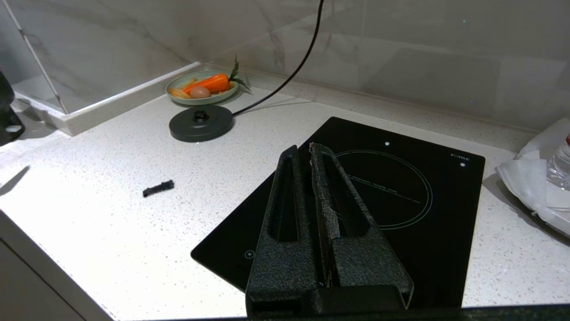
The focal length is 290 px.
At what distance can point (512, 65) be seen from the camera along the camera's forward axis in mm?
475

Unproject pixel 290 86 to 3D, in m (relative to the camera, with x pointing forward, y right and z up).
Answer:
(0.735, 0.010, 0.200)

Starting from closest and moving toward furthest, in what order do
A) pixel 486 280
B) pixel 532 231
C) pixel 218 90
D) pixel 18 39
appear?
pixel 486 280 < pixel 532 231 < pixel 18 39 < pixel 218 90

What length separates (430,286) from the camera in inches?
13.06

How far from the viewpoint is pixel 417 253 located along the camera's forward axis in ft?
1.206

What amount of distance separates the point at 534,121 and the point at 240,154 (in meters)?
0.531

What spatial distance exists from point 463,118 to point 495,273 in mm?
322

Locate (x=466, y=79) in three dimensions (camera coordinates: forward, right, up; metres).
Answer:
(0.522, 0.333, 0.156)

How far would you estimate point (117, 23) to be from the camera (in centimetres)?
63.9

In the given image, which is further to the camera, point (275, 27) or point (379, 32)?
point (275, 27)

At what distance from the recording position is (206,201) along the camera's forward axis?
1.503 ft

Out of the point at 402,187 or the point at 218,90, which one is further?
the point at 218,90

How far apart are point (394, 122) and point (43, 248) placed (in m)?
0.645

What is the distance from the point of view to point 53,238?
0.412m

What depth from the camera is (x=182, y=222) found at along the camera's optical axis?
42.7 centimetres

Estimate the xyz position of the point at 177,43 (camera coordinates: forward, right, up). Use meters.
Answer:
(0.778, -0.298, 0.332)

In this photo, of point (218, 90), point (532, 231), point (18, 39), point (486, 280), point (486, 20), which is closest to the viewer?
point (486, 280)

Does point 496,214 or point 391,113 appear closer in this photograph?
point 496,214

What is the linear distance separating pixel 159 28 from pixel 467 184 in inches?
30.27

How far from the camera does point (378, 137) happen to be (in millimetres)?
574

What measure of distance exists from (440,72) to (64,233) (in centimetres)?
68.8

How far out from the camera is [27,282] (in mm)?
559

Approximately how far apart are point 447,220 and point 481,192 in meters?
0.097
